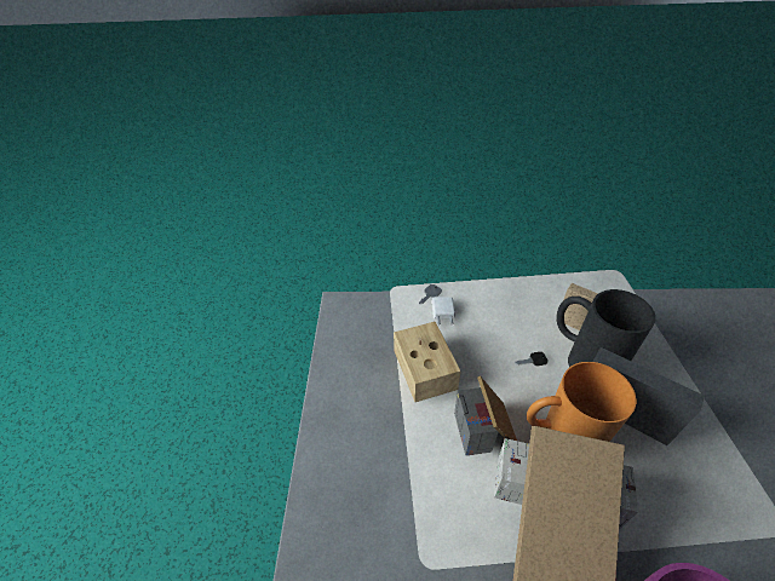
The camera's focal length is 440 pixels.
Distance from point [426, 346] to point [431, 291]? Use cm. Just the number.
14.7
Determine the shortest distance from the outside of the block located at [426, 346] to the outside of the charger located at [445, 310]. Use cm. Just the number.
2.4
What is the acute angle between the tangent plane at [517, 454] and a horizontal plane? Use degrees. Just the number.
0
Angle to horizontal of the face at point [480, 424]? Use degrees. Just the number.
0
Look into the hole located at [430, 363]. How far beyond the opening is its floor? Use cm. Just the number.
0.5
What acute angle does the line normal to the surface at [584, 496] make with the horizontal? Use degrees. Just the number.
63
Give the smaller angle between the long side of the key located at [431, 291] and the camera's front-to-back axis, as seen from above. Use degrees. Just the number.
43
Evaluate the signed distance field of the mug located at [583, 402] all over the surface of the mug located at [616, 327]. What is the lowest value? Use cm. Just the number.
3.5
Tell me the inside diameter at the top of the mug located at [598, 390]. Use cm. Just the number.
7.1
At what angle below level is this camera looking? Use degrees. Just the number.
46
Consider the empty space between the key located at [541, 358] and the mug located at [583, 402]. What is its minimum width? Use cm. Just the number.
6.1
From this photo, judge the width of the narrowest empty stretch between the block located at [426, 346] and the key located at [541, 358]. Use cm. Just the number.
9.0
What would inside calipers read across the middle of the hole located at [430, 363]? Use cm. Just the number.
1.6
